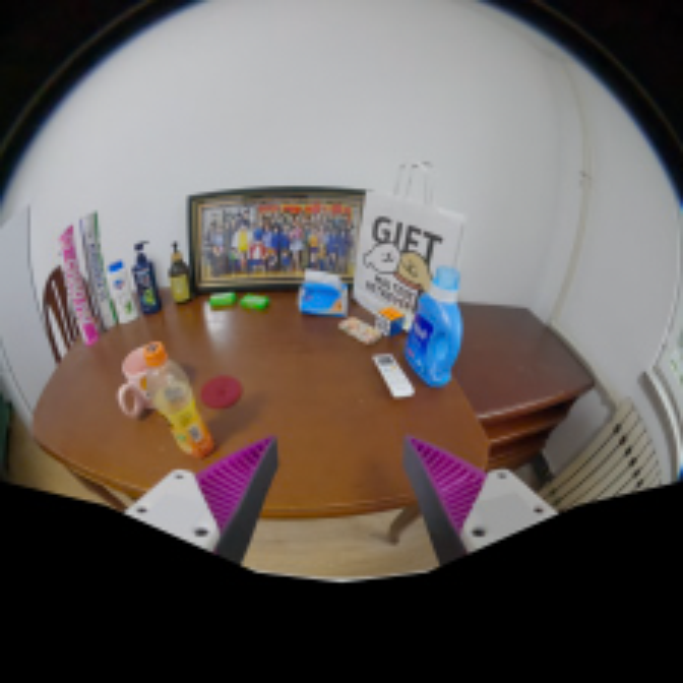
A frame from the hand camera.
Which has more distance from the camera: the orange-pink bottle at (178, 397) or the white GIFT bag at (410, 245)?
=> the white GIFT bag
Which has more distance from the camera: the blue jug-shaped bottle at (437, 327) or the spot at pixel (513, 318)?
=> the spot at pixel (513, 318)
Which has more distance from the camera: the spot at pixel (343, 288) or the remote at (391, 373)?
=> the spot at pixel (343, 288)
